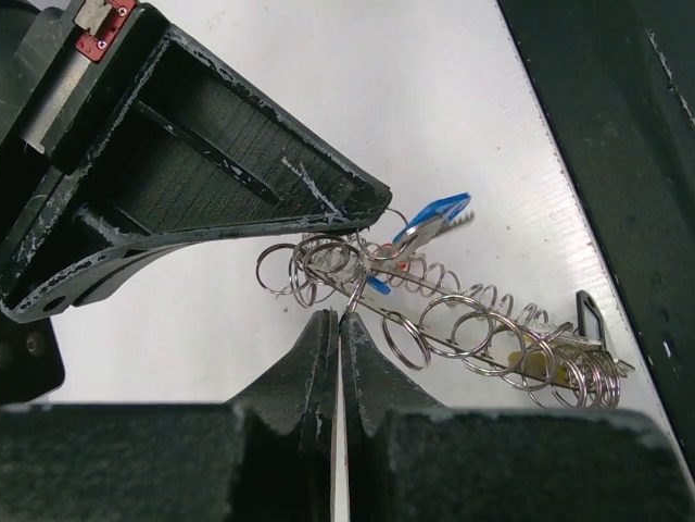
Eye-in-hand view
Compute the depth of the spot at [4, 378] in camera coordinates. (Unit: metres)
0.175 m.

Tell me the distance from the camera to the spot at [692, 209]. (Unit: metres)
0.232 m.

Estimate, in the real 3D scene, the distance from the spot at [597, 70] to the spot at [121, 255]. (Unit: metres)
0.266 m.

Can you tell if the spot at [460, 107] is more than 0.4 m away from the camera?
No.

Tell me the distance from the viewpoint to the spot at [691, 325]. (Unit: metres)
0.227 m.

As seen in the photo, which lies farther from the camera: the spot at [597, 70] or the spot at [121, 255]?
The spot at [597, 70].

